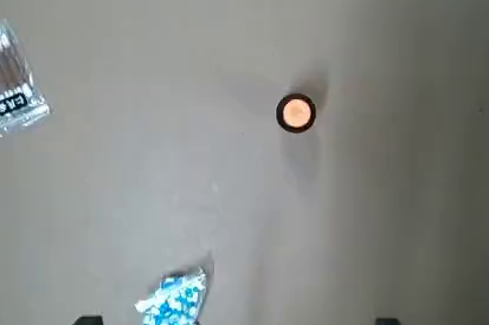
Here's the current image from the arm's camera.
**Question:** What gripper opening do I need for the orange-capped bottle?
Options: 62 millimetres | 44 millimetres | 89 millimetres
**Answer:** 44 millimetres

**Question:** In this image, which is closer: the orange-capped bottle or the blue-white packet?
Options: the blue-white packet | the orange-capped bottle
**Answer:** the orange-capped bottle

